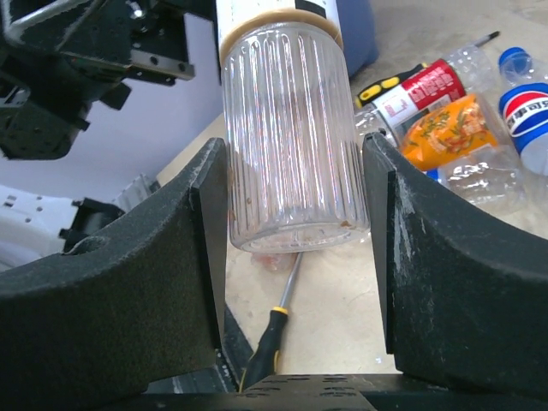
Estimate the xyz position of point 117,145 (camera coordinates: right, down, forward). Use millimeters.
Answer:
(-301, -115, 732)

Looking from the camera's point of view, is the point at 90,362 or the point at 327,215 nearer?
the point at 90,362

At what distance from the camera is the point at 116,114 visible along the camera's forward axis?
72.0 cm

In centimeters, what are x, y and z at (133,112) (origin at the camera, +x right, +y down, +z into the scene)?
(-27.2, -17.9, 73.2)

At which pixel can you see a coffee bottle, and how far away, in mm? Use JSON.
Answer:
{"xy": [291, 197], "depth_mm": 129}

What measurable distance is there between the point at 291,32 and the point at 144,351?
4.97 inches

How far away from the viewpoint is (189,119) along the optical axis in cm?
78.6

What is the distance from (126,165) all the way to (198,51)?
10.78 inches

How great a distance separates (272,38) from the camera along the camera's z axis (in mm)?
149

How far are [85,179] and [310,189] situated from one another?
69.6cm

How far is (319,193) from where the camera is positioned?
0.128 meters

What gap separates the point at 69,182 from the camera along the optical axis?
0.706 metres

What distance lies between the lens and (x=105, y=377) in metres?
0.072

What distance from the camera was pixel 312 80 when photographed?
0.475ft

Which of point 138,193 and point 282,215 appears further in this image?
point 138,193

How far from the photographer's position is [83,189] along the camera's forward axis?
2.358 ft

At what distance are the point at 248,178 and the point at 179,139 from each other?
686 mm

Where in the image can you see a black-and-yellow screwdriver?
(274,334)

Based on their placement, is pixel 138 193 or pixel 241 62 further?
pixel 138 193
